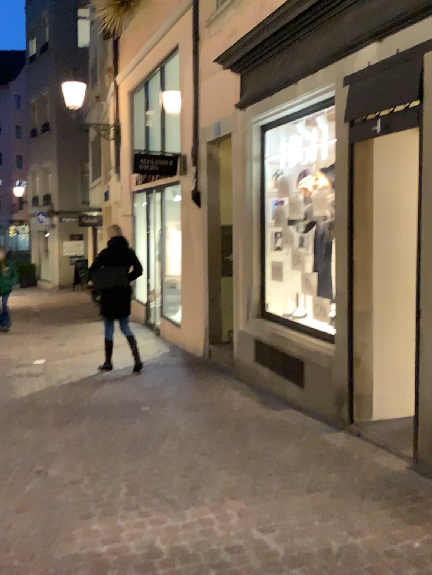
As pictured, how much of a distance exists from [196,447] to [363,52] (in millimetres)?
2917

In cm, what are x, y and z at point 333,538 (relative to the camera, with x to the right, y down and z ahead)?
(54, 116, 279)

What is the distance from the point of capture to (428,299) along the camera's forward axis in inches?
134

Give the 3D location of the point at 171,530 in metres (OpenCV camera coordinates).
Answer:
(-0.21, 1.18, 2.94)

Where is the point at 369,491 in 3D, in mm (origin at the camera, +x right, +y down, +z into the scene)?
(839, 1114, 3294)

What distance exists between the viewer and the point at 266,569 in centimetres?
256

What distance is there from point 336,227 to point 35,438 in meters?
2.69

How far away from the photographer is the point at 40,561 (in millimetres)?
2701

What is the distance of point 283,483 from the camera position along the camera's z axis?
11.4 feet

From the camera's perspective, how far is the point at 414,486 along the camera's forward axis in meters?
3.35

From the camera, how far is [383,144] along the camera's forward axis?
4.31m

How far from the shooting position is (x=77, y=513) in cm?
317

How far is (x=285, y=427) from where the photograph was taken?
451 centimetres

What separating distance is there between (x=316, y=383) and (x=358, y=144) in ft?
6.35

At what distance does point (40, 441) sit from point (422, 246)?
9.74 ft

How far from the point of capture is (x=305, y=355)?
4.99 meters

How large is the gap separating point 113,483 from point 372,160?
2.81 meters
